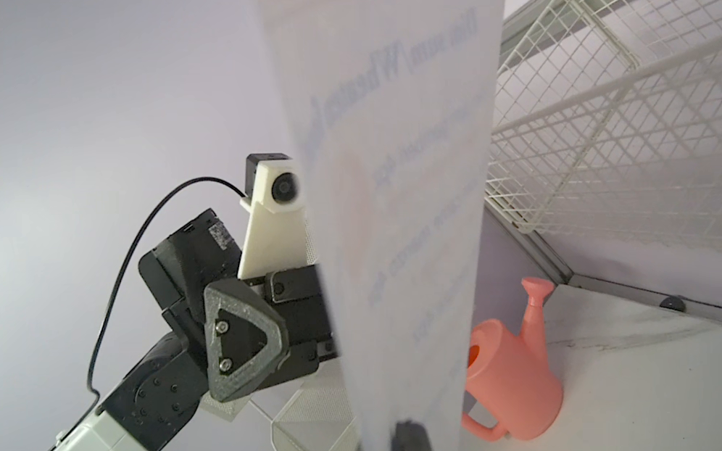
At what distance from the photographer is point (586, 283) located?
2.608 feet

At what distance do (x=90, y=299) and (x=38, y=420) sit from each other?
6.55 inches

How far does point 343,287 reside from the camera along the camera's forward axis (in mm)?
75

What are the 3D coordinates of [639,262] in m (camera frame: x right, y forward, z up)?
(0.374, 0.640, -0.044)

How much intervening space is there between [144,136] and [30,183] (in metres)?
0.164

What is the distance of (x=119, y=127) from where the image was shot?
74.0cm

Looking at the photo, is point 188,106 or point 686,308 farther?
point 188,106

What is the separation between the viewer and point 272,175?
0.337 metres

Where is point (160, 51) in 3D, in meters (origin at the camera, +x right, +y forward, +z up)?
(-0.304, 0.744, 0.250)

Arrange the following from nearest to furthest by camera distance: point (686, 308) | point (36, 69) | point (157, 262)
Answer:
point (157, 262) < point (686, 308) < point (36, 69)

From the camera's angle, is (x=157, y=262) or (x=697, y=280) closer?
(x=157, y=262)

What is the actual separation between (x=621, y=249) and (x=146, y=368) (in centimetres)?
57.9

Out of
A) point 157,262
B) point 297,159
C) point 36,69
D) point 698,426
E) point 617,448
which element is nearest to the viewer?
point 297,159

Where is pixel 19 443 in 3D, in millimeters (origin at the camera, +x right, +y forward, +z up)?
(-472, 740, -277)

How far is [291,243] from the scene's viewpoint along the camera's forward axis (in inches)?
14.06

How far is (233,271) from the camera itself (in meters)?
0.404

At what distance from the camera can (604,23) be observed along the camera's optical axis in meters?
0.327

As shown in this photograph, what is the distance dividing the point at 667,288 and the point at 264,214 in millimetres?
556

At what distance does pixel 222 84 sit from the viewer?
76.0cm

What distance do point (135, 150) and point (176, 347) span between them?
43.3cm

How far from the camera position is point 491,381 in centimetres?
63.6

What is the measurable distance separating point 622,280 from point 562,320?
0.106 meters

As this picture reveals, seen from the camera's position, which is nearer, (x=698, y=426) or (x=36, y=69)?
(x=698, y=426)
